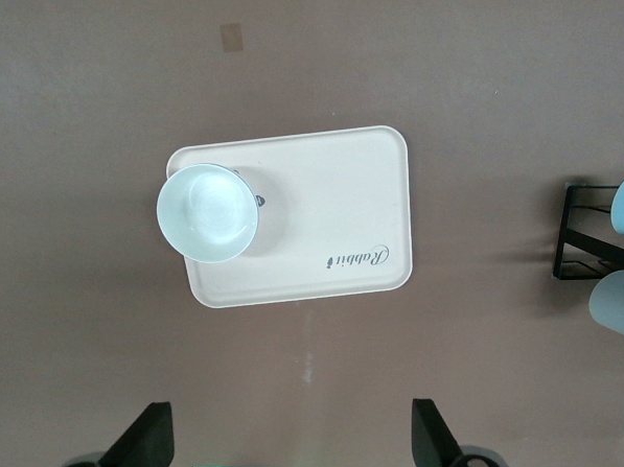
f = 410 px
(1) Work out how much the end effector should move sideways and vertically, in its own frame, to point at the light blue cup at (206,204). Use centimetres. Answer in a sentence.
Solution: To line the gripper up with the light blue cup at (206,204) in its own frame, it should move 13.6 cm to the left and 9.6 cm up.
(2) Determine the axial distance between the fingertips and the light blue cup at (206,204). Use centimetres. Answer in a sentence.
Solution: In the pointing direction, the distance still to close between the jaws and the light blue cup at (206,204) is 36.4 cm.
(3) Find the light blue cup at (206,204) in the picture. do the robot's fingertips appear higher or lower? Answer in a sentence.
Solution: The robot's fingertips are lower in the picture.
